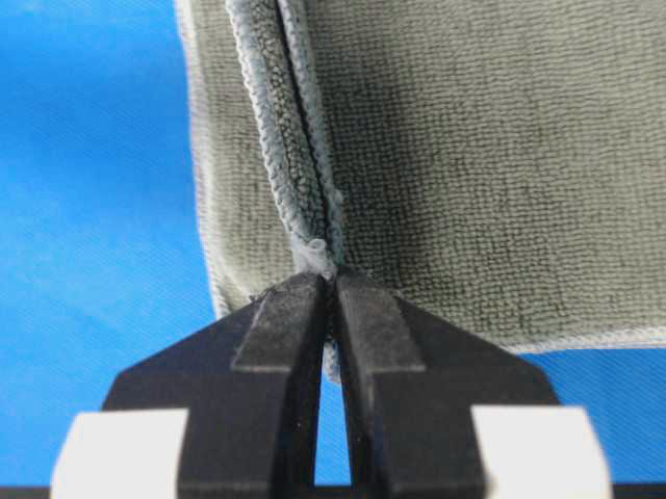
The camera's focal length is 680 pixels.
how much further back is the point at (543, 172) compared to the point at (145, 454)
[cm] 10.8
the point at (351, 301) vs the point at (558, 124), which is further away point at (558, 124)
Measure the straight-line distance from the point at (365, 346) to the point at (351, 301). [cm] 2.6
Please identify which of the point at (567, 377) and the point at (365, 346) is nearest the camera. point at (365, 346)
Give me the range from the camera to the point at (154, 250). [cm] 20.4
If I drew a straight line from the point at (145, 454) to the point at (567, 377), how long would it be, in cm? 14.3
